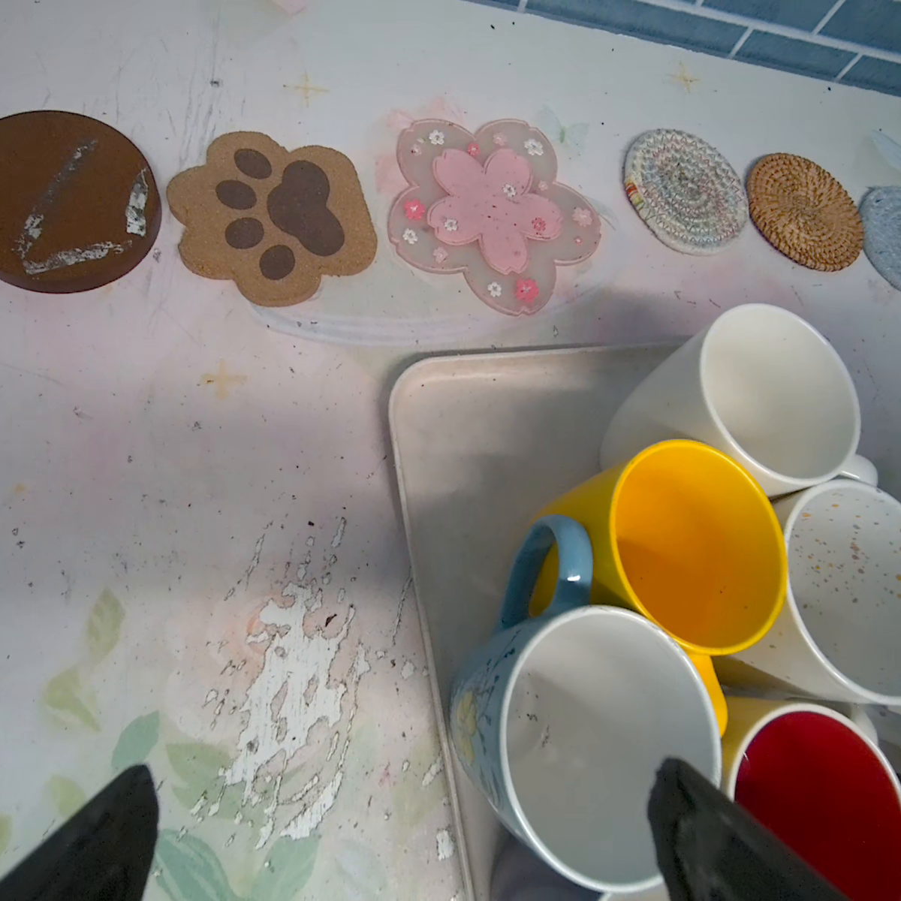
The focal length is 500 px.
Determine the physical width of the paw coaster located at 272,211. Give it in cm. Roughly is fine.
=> about 12 cm
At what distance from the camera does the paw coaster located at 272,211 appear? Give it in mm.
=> about 316 mm
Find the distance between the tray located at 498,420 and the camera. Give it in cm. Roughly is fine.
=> about 31 cm
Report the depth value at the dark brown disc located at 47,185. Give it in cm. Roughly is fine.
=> about 29 cm
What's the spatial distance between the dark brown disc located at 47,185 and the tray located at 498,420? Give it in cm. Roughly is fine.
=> about 29 cm
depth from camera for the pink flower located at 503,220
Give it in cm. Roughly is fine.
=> about 35 cm
